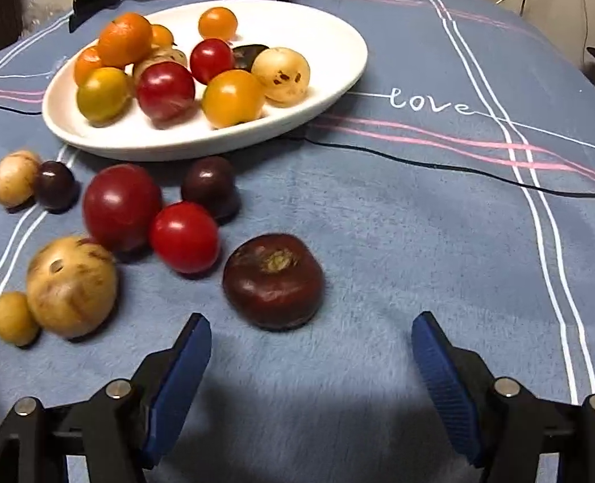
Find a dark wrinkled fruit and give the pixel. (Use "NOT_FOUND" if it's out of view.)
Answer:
(273,281)
